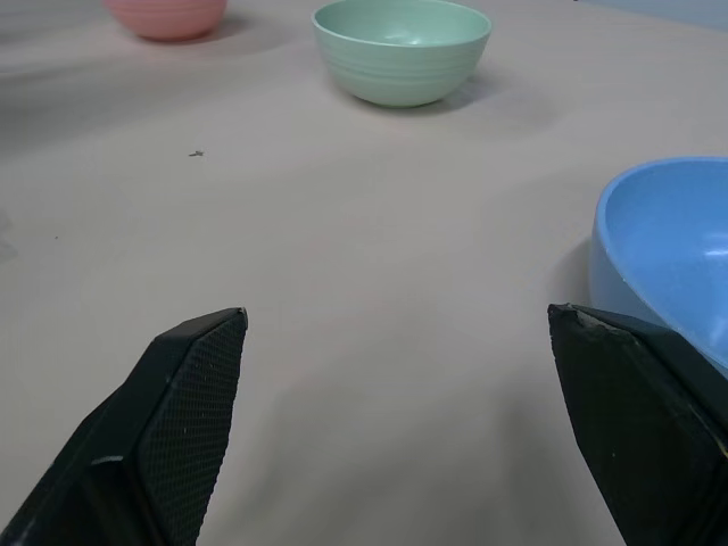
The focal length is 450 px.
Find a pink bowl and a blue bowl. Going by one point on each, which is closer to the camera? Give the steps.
Pink bowl: at (155, 19), depth ≈ 40.0 cm
Blue bowl: at (658, 261), depth ≈ 19.4 cm
Comparison: 19.4 < 40.0
Answer: blue bowl
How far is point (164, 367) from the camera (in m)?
0.069
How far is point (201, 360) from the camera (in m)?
0.076
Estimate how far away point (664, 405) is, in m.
0.063
